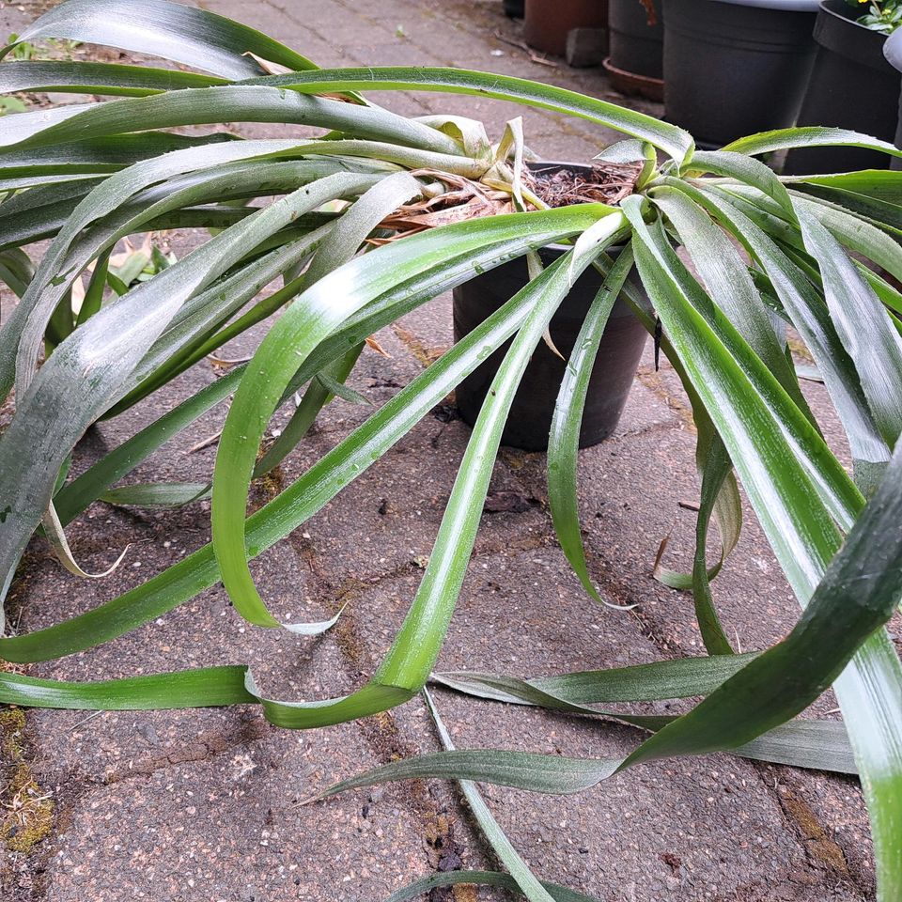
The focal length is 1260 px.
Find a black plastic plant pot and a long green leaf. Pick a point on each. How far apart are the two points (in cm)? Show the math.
Black plastic plant pot: at (544, 361), depth ≈ 107.0 cm
Long green leaf: at (490, 89), depth ≈ 98.8 cm
Offset across the image ≈ 21.3 cm
Depth offset = 107.0 - 98.8 = 8.2 cm
Distance = √(offset across the image² + depth offset²) = √(21.3² + 8.2²) = 22.8 cm
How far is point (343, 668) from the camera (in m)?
0.939
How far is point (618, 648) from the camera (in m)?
0.963
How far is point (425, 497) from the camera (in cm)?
108.7
